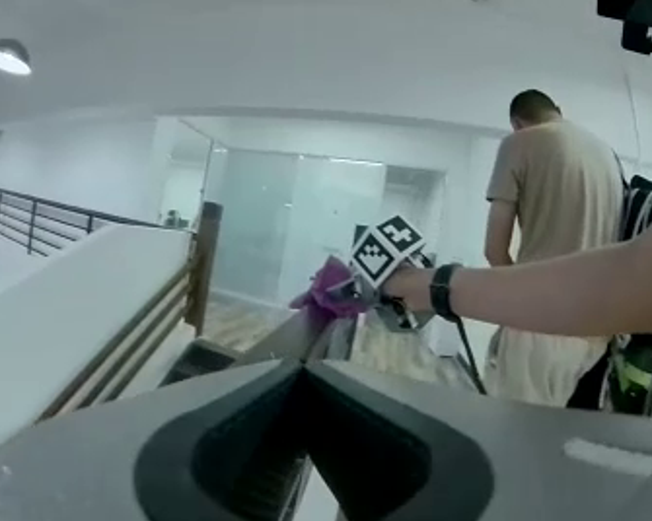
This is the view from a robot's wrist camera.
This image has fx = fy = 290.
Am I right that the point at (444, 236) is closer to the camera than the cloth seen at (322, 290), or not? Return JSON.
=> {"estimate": false}
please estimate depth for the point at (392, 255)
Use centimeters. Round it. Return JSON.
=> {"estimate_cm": 39}
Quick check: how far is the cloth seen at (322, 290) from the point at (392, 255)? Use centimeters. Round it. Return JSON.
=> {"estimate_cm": 20}
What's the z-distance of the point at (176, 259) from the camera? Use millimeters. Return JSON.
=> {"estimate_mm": 2163}
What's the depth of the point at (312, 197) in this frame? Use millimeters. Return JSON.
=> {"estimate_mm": 4086}
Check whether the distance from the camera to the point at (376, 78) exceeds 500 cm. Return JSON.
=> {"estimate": false}
